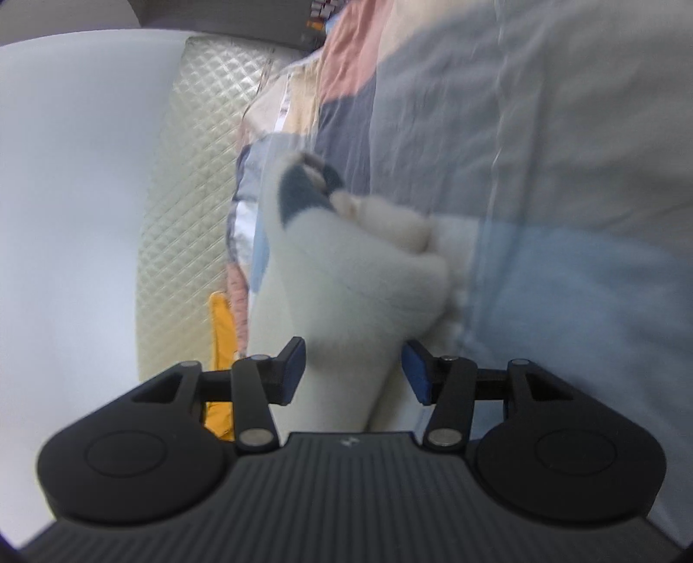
nearest to cam (the spot at pixel (500, 120)|the headboard at (195, 173)) = spot at pixel (500, 120)
camera depth of the spot at pixel (200, 453) (centimetres) = 4.7
the spot at pixel (322, 480) camera range (centimetres) = 4.5
distance from camera to the spot at pixel (386, 152) (centimetres) = 25.7
the spot at pixel (128, 122) depth (from camera) (centimetres) = 95.9
distance the spot at pixel (500, 120) to the spot at pixel (128, 122) (centimetres) = 137.4
sensor-to-spot at pixel (217, 229) distance (centimetres) = 103.9
